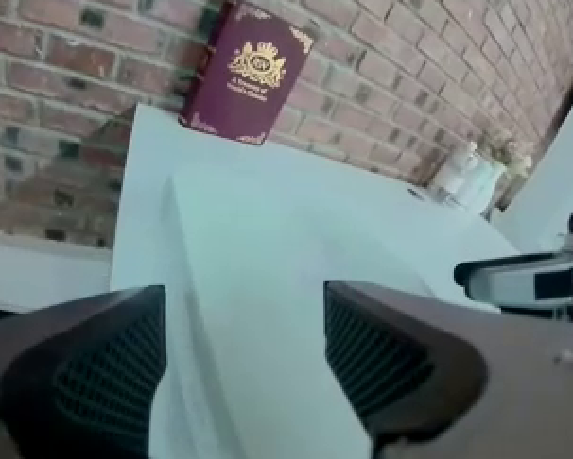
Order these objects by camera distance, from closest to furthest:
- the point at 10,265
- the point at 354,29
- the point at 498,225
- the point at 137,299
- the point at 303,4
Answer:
1. the point at 137,299
2. the point at 303,4
3. the point at 354,29
4. the point at 10,265
5. the point at 498,225

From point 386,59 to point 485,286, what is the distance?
0.52 meters

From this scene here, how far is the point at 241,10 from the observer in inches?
12.26

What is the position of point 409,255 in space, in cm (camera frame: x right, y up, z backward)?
(21.3, -5.2, -50.9)

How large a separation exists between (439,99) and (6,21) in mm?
942

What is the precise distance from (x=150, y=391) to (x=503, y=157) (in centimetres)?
109.2

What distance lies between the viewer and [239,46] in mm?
350

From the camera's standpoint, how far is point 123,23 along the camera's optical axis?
293mm

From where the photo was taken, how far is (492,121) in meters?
0.88

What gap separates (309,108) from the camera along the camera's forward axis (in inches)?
21.23

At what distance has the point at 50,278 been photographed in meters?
0.56

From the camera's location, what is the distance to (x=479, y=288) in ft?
0.66

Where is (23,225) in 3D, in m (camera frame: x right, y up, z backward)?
(-0.544, -0.031, -0.467)

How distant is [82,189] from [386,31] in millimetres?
687

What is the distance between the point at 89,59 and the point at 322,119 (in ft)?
1.50

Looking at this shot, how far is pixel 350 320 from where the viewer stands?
93 millimetres

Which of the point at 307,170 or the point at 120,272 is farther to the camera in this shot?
the point at 307,170

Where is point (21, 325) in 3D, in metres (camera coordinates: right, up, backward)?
(-0.058, -0.027, -0.051)

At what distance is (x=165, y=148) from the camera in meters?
0.35

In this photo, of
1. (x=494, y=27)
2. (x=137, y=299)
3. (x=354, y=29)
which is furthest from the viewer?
(x=494, y=27)

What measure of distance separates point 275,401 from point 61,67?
1.614 feet

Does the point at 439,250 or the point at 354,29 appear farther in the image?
the point at 439,250
